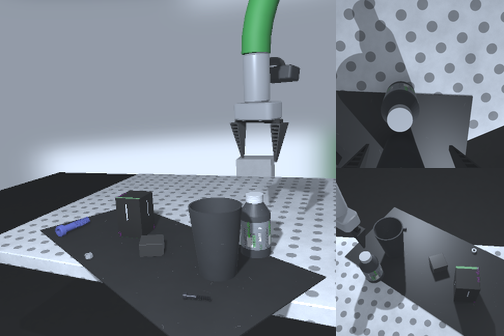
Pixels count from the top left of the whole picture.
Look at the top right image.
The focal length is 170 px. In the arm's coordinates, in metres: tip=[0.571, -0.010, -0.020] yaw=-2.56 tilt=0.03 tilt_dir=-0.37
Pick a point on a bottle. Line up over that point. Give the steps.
Bottle: pixel (400, 106)
Spot straight below the gripper: (407, 117)
Error right in the image ≈ -0.008 m
Error up in the image ≈ 0.013 m
Image right, in the arm's axes = (cos(yaw), sin(yaw)) = (cos(-2.56), sin(-2.56)) = (-0.836, -0.549)
Image up, in the arm's axes = (-sin(yaw), cos(yaw)) = (0.549, -0.836)
Move = error right × image right + error up × image up = -0.008 × (-0.836, -0.549) + 0.013 × (0.549, -0.836) = (0.014, -0.006) m
Goal = tip + move = (0.571, -0.010) + (0.014, -0.006) = (0.585, -0.016) m
Length of the move = √(0.014² + (-0.006)²) = 0.015 m
Lined up already (within 0.02 m)? 0.015 < 0.02, so yes
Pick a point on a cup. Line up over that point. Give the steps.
Cup: pixel (400, 153)
Spot straight below the gripper: (407, 117)
Error right in the image ≈ -0.007 m
Error up in the image ≈ -0.065 m
Image right, in the arm's axes = (cos(yaw), sin(yaw)) = (cos(-2.56), sin(-2.56)) = (-0.836, -0.549)
Image up, in the arm's axes = (-sin(yaw), cos(yaw)) = (0.549, -0.836)
Move = error right × image right + error up × image up = -0.007 × (-0.836, -0.549) + (-0.065) × (0.549, -0.836) = (-0.030, 0.058) m
Goal = tip + move = (0.571, -0.010) + (-0.030, 0.058) = (0.541, 0.048) m
Length of the move = √((-0.030)² + 0.058²) = 0.065 m
Lined up already (within 0.02 m)? 0.065 ≥ 0.02, so no
